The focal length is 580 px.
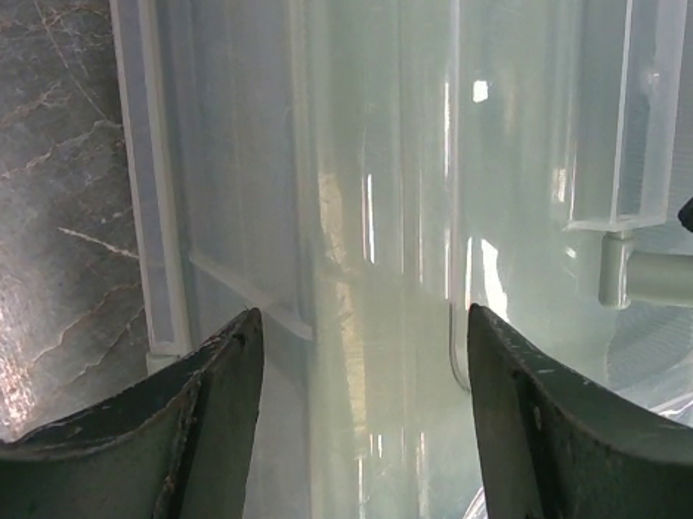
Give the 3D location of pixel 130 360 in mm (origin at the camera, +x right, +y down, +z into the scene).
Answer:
(-117, 54, 320)

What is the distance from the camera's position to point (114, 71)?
0.285 metres

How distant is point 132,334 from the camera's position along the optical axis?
1.040ft

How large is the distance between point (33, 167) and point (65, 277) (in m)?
0.056

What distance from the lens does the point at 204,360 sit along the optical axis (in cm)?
10.7

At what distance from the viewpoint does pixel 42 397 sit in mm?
304

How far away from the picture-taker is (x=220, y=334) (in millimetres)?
125

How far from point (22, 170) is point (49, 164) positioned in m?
0.012

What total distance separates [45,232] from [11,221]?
0.015 metres

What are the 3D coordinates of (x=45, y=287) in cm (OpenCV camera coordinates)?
(-14.9, 1.4, 29.3)

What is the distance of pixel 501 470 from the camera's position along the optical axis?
108 millimetres

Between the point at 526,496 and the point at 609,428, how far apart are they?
2.4 centimetres

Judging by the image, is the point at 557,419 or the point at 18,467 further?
the point at 557,419

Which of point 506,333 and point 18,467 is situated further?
point 506,333

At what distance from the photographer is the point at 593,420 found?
7.6cm

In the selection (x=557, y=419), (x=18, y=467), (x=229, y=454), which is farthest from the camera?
(x=229, y=454)

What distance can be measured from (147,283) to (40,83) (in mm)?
109

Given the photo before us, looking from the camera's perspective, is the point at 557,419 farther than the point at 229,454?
No

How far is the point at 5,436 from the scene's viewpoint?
0.984ft

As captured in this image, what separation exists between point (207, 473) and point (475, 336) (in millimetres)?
65

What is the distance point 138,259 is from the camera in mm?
310

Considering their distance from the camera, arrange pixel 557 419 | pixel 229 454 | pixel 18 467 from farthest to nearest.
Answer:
pixel 229 454
pixel 557 419
pixel 18 467

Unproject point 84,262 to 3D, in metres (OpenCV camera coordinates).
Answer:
(-0.132, 0.001, 0.298)
